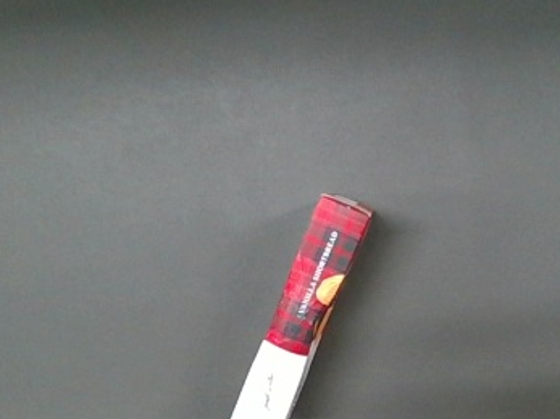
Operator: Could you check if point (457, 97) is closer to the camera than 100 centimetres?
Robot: Yes
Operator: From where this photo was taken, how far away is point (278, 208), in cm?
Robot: 54.8 centimetres, roughly.
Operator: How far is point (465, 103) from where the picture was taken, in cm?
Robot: Looks like 52.4 centimetres.
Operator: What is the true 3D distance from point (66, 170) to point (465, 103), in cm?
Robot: That's roughly 34.7 centimetres.
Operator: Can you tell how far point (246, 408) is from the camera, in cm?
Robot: I'd estimate 50.5 centimetres.
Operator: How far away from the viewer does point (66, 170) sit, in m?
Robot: Close to 0.573 metres.
